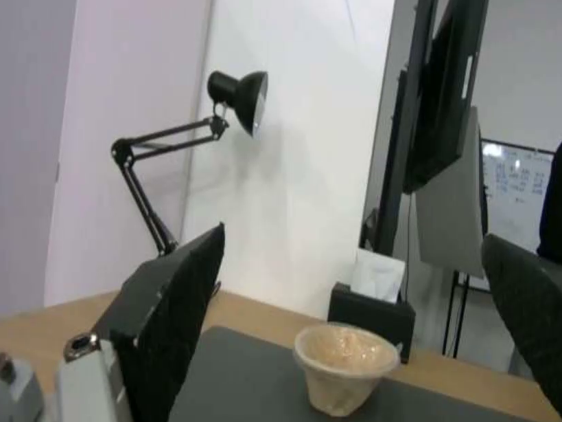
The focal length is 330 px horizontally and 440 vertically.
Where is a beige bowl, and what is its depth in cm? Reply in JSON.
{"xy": [366, 359], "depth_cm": 57.4}
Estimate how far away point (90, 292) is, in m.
1.007
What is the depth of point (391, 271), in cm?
83.9
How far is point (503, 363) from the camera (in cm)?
291.2
